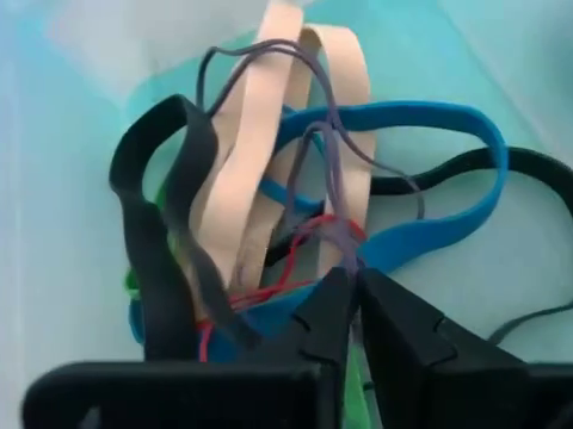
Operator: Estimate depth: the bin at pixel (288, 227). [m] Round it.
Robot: 0.15 m
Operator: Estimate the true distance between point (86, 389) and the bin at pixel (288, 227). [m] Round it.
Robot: 0.12 m
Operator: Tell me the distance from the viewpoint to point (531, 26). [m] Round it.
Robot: 0.16 m
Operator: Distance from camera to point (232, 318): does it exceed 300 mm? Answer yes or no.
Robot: No
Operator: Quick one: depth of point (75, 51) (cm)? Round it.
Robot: 25 cm
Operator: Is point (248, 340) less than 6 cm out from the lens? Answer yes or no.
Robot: No
